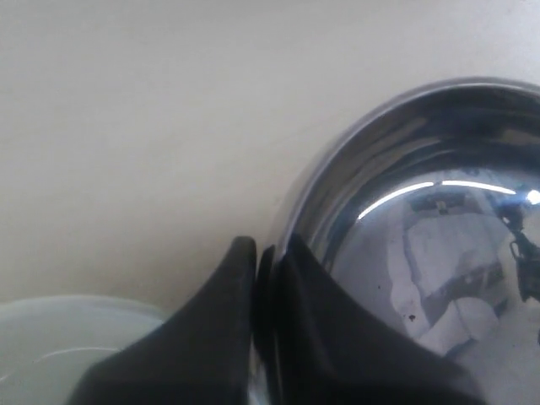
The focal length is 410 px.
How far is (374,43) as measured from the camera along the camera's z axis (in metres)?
0.205

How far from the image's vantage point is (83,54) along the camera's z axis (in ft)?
0.557

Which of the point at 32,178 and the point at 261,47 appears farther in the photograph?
the point at 261,47

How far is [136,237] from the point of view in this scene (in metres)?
0.165

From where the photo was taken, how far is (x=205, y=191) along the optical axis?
17.4cm

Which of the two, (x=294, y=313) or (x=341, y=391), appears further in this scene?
(x=294, y=313)

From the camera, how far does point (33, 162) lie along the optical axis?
0.159m

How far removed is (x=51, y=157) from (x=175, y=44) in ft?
0.226

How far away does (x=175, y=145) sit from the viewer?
0.173m

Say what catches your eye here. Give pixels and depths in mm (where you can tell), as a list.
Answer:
- white bowl (51, 346)
- plain steel bowl (422, 252): 150 mm

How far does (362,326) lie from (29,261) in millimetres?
133

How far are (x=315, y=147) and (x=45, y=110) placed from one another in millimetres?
112

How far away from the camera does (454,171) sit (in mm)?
160

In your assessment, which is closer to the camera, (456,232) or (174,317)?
(174,317)

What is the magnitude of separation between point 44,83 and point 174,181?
63mm

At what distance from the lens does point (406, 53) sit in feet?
0.686

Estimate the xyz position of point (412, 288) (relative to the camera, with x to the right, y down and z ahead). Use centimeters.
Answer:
(5.1, 3.7, 14.7)

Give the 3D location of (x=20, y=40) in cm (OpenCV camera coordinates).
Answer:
(-9.8, -5.7, 16.5)
